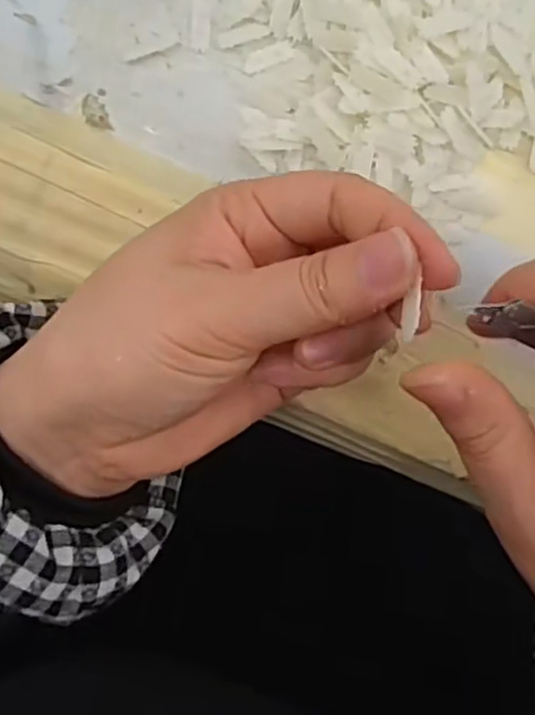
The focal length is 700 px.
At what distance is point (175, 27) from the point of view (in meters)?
0.25

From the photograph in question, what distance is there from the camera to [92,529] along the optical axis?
22.6cm

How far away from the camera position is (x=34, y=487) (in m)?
0.21

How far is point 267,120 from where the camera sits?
248 mm

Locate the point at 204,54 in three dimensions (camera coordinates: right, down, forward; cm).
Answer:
(-2.3, -11.2, 24.9)

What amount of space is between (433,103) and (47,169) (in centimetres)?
14.0

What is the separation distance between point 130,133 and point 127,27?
39mm

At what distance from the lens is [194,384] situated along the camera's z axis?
18.5cm

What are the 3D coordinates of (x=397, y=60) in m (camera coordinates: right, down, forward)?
(0.046, -0.105, 0.232)

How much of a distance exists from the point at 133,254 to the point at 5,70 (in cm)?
11.0

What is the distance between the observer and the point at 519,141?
9.69 inches

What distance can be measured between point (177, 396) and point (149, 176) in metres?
0.10

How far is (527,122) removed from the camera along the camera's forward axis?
0.24 metres

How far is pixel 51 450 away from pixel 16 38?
0.15 metres

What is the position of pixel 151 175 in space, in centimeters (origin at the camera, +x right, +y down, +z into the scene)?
(-4.2, -6.7, 25.3)

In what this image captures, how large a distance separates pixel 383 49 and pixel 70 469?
170mm

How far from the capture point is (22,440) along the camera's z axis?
0.688 ft

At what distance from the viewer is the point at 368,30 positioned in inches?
9.14
